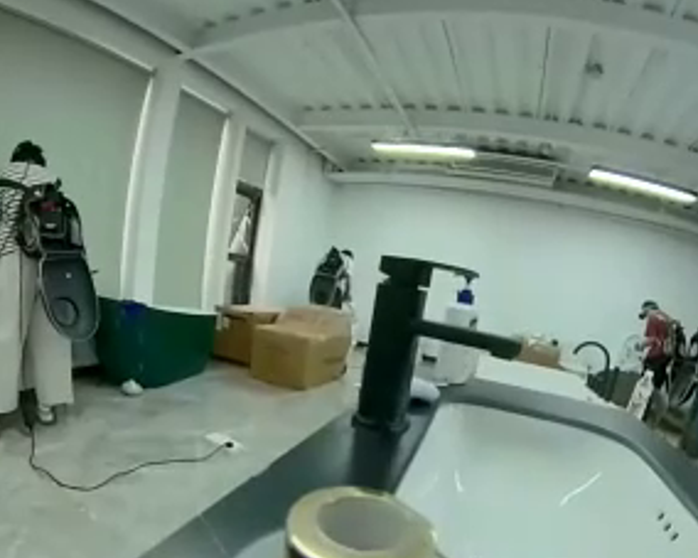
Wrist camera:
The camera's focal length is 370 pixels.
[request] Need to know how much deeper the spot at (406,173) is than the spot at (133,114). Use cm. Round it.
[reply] 206
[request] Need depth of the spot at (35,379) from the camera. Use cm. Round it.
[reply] 163
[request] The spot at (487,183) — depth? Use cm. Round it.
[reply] 453
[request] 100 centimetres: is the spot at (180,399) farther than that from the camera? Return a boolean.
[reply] True
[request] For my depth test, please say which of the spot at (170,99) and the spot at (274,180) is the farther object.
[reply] spot at (274,180)
